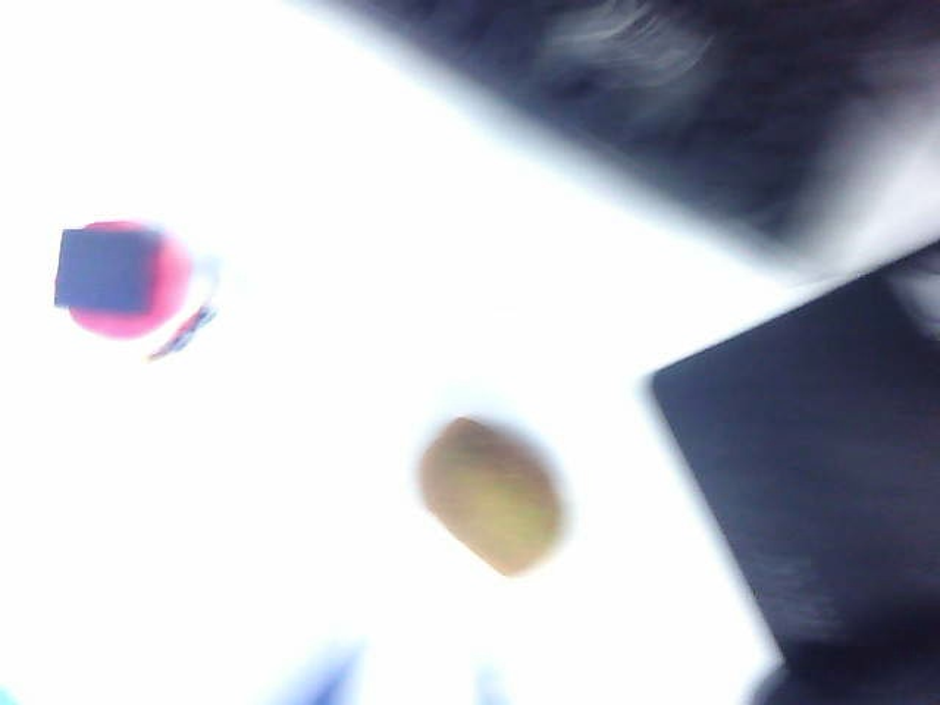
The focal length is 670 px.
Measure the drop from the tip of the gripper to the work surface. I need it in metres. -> 0.202 metres
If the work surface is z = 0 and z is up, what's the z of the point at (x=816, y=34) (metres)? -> 0.036 metres
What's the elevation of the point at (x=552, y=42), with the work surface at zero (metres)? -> 0.026 metres
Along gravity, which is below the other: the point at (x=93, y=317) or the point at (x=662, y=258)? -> The point at (x=662, y=258)
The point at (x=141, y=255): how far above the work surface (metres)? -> 0.053 metres
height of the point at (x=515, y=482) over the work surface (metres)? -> 0.051 metres
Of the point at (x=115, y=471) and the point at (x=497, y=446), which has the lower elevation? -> The point at (x=115, y=471)
